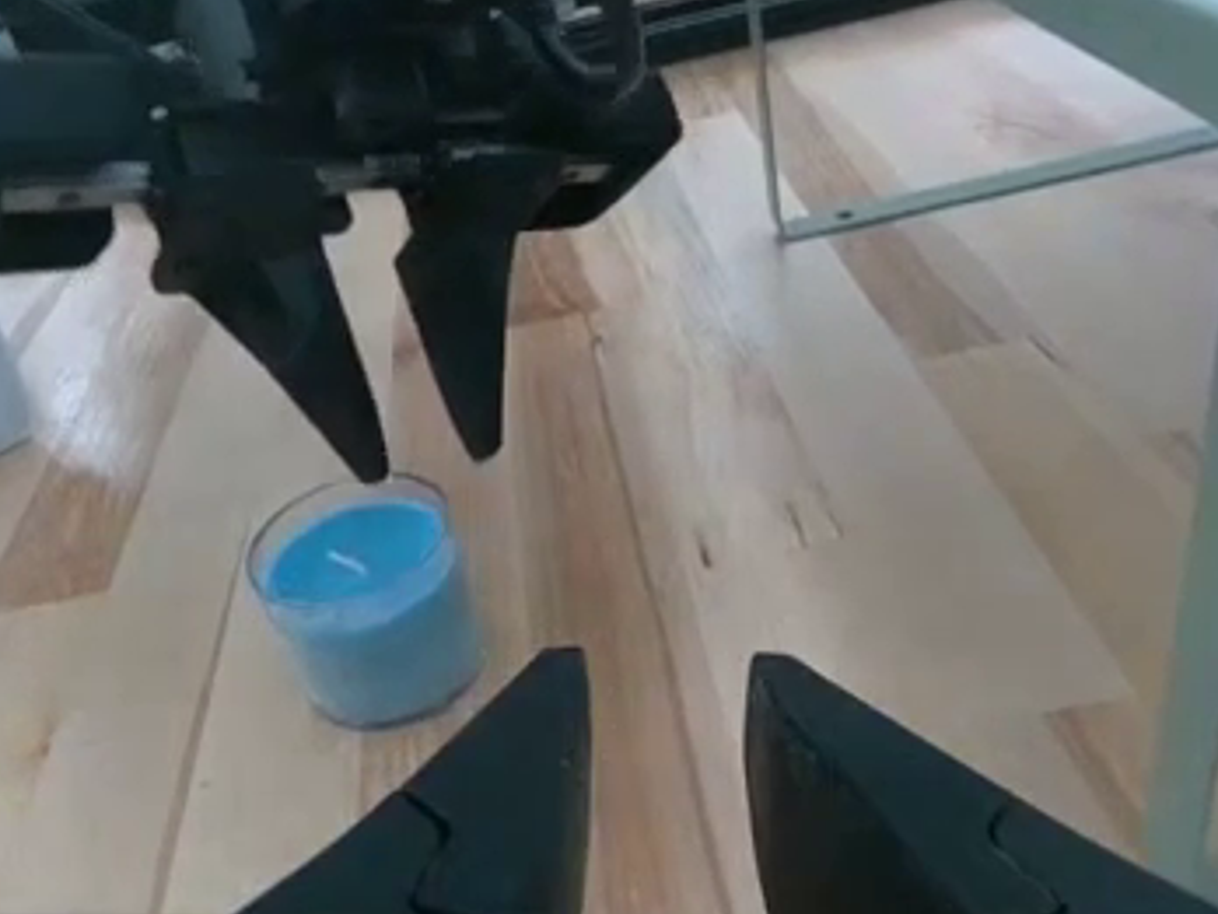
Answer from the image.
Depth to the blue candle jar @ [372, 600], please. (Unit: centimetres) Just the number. 26.5
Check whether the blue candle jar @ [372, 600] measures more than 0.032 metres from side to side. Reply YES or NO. YES.
